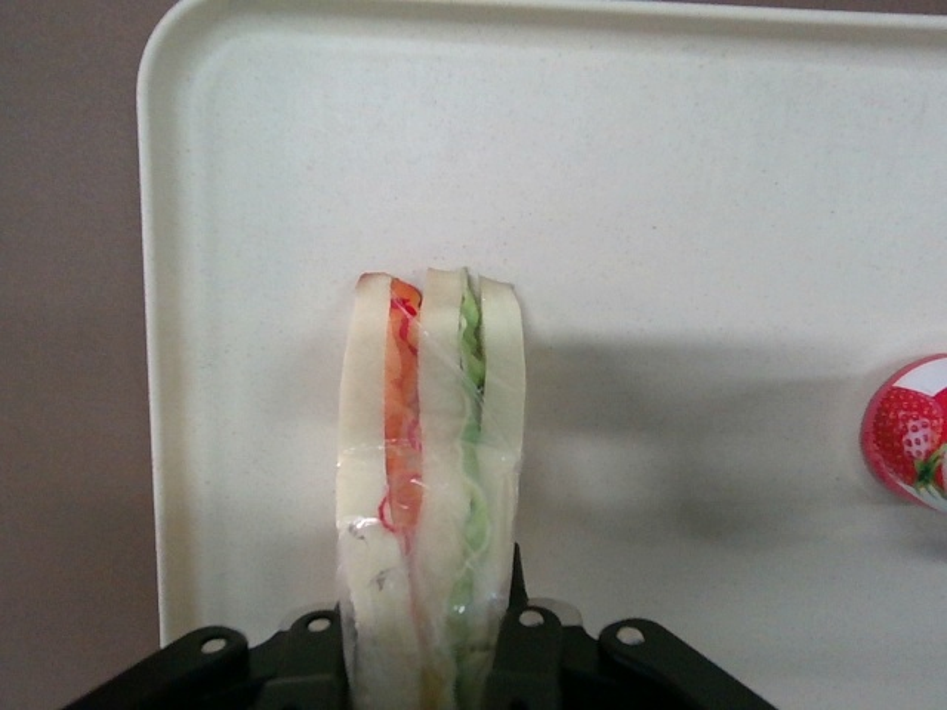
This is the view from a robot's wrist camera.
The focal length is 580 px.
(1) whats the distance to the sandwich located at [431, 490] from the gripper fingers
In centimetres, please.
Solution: Around 4.3 cm.
